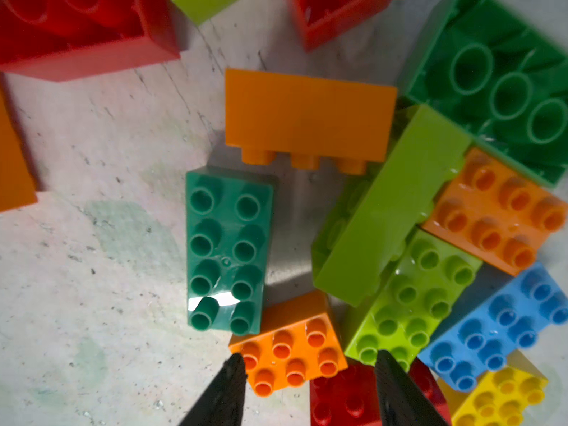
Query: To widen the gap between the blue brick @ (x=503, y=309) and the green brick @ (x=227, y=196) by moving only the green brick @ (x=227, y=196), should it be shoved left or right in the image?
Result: Left.
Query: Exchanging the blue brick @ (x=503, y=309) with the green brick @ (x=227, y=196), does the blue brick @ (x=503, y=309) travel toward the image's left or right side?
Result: Left.
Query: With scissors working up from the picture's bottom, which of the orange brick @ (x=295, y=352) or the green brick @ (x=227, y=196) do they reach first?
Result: The orange brick.
